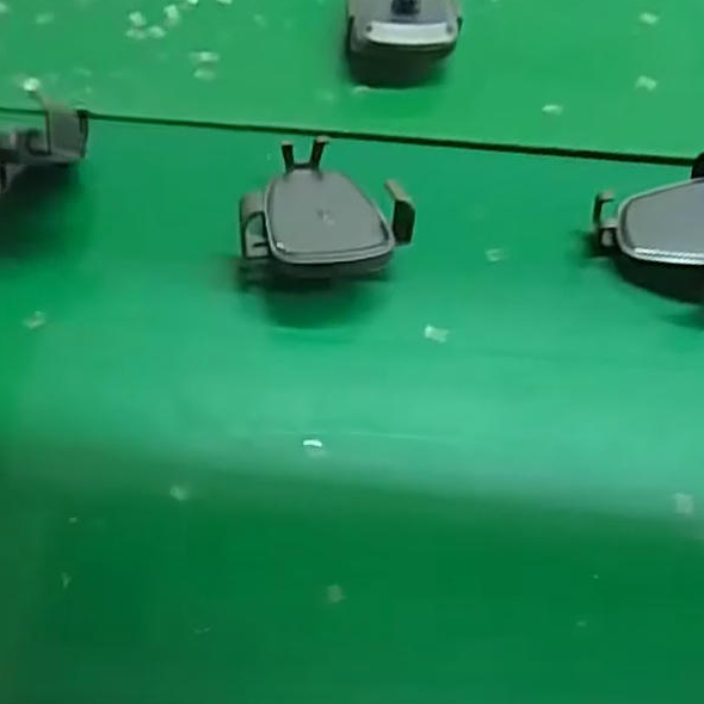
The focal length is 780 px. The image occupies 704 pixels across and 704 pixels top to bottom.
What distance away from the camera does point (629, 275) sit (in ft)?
1.775

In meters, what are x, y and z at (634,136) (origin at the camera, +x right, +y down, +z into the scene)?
(0.181, -0.132, 0.605)

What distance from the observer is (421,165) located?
56.5 centimetres

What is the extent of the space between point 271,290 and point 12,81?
236 millimetres

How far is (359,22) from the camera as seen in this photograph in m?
0.600

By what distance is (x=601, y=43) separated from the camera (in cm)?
66.3

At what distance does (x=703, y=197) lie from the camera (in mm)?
553

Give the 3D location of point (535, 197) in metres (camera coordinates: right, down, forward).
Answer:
(0.112, -0.089, 0.563)

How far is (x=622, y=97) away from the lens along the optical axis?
63.2cm

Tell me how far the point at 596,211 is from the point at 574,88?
0.423 ft

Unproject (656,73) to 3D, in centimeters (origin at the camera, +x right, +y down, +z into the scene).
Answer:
(20.7, -18.2, 65.1)

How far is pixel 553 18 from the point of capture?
0.672 m

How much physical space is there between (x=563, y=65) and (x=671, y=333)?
0.753ft

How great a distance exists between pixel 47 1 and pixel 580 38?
15.24 inches

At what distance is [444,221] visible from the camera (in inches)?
21.35

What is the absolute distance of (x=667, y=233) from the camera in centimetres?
53.8
